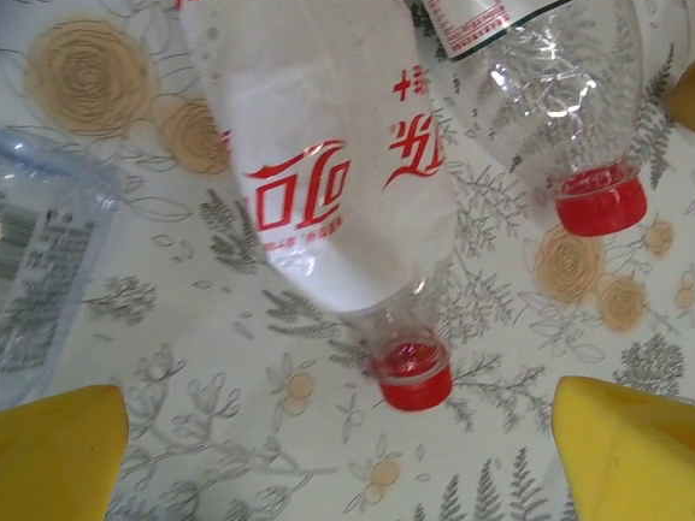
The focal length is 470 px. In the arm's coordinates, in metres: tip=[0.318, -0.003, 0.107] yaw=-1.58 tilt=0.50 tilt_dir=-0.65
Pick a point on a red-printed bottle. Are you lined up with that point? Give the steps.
Red-printed bottle: at (535, 22)
Where the gripper would land: (259, 310)
Gap right in the image ≈ 0.085 m
Gap up in the image ≈ 0.100 m
Image right, in the arm's axes = (cos(yaw), sin(yaw)) = (cos(-1.58), sin(-1.58)) = (-0.009, -1.000)
Image up, in the arm's axes = (-sin(yaw), cos(yaw)) = (1.000, -0.009)
Move = gap right × image right + gap up × image up = 0.085 × (-0.009, -1.000) + 0.100 × (1.000, -0.009) = (0.099, -0.086) m
New position = tip + move = (0.318, -0.003) + (0.099, -0.086) = (0.417, -0.089) m
Length of the move = √(0.099² + (-0.086)²) = 0.131 m
Lined up (within 0.02 m)? 0.131 ≥ 0.02, so no
